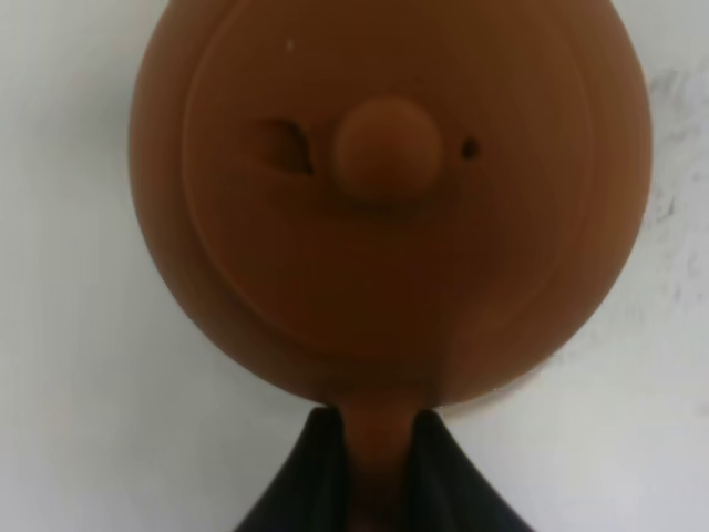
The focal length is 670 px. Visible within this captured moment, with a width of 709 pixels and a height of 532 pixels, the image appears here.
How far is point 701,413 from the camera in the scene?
204 millimetres

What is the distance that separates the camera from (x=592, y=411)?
20.6 centimetres

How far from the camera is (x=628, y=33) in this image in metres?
0.18

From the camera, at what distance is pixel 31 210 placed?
21.2cm

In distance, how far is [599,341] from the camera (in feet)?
0.67

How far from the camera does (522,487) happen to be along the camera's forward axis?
8.33 inches

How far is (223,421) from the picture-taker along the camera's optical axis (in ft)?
0.71

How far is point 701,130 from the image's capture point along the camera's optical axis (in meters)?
0.19

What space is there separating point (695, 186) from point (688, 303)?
34 millimetres

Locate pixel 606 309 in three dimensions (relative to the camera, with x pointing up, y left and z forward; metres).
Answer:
(-0.014, -0.075, 0.201)

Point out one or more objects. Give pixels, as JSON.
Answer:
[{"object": "teapot", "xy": [388, 188]}]

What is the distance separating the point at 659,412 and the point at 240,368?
0.13 meters

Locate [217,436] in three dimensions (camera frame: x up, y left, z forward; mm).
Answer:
(-56, 43, 217)

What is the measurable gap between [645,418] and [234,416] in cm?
12.7

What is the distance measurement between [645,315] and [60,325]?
0.591ft
